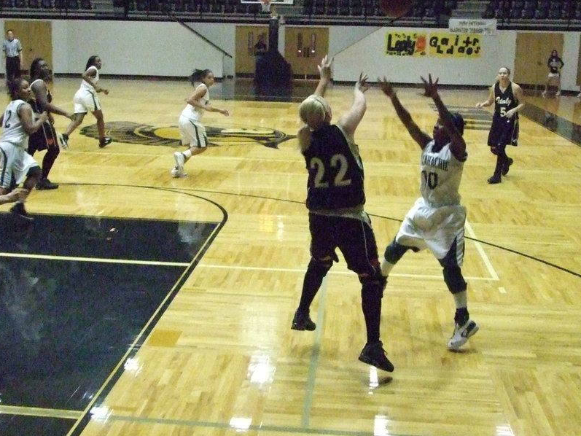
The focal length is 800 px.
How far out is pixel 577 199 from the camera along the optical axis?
10340 millimetres

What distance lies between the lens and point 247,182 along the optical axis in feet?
35.3

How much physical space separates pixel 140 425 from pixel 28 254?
3.50 meters

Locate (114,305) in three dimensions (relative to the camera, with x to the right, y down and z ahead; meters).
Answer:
(-1.33, 0.67, 6.09)

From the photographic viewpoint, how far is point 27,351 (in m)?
5.22

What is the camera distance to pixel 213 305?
6135mm

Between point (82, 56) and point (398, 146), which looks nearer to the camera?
point (398, 146)

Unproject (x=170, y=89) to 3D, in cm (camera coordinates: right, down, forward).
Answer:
(-379, -407, 2539)

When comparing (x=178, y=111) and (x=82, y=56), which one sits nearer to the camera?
(x=178, y=111)

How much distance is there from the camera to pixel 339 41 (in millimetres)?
30123

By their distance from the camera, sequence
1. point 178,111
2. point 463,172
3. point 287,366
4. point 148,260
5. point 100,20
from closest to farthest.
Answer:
point 287,366 < point 148,260 < point 463,172 < point 178,111 < point 100,20

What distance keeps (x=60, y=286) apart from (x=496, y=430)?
3.69 metres

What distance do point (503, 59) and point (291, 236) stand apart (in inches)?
892

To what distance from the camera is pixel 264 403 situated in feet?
15.1

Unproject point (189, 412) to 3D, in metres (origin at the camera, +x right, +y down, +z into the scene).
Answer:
(-0.56, 1.08, 4.47)

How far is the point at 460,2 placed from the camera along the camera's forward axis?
99.1 ft

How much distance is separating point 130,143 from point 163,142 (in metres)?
0.57

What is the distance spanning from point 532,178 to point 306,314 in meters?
7.33

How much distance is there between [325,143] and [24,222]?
4783 millimetres

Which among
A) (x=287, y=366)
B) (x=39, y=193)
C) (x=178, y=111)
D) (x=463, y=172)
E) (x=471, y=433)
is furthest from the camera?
(x=178, y=111)

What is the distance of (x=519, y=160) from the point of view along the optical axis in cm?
1325

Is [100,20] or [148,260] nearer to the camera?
[148,260]

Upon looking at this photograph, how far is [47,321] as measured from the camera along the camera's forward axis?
5755 millimetres
